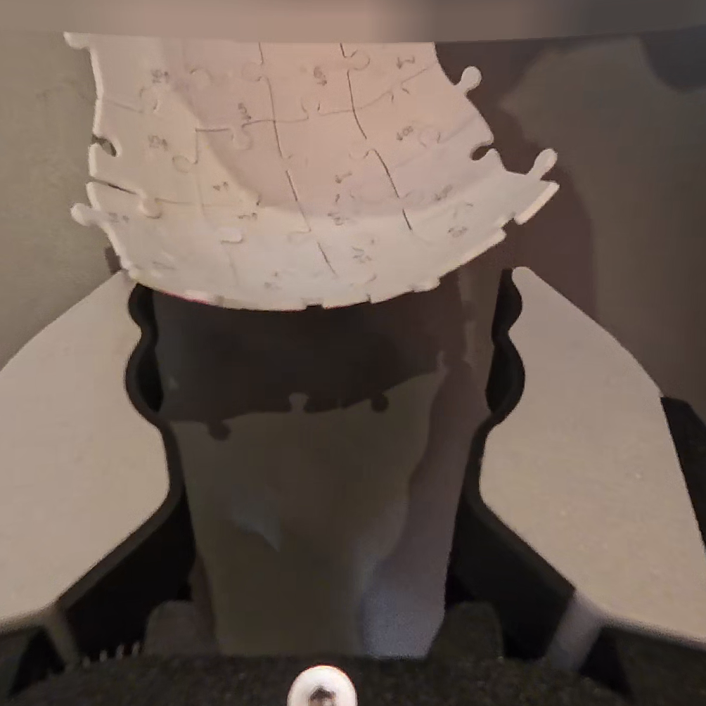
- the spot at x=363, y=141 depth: 6.1 in.
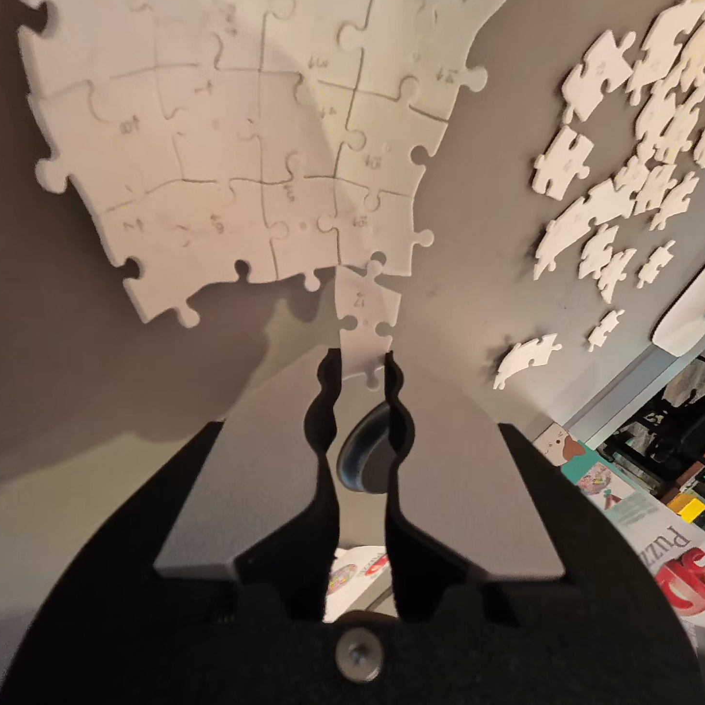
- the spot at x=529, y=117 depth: 6.7 in.
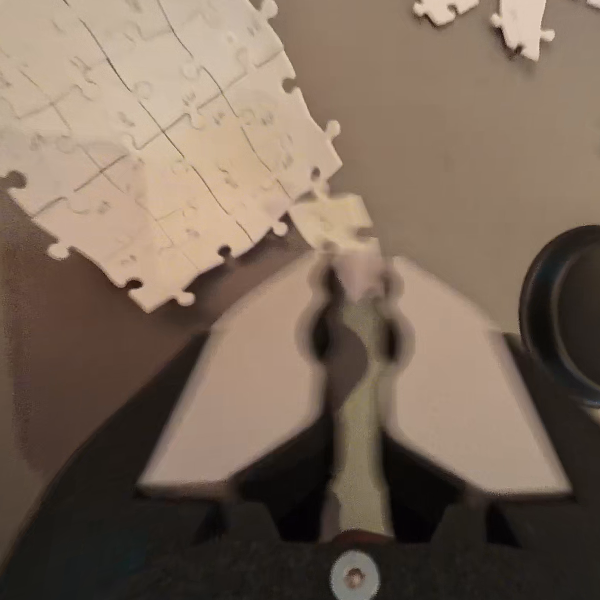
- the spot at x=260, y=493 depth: 2.6 in.
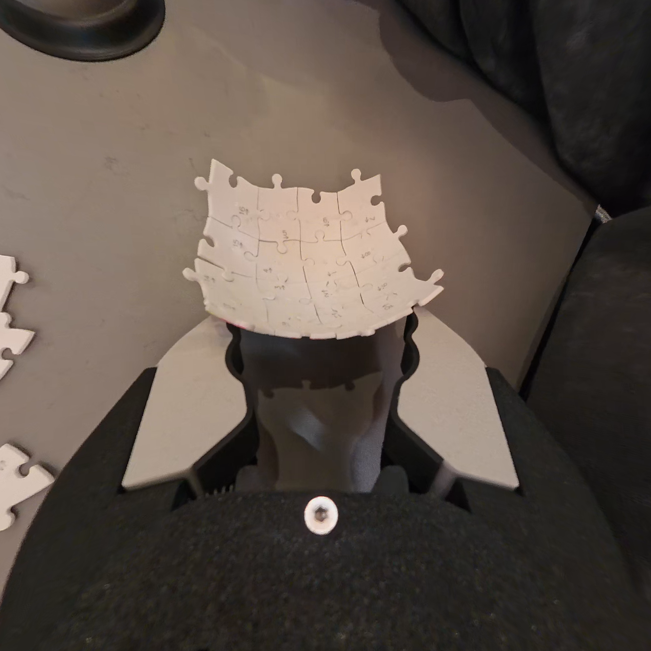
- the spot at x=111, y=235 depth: 5.5 in.
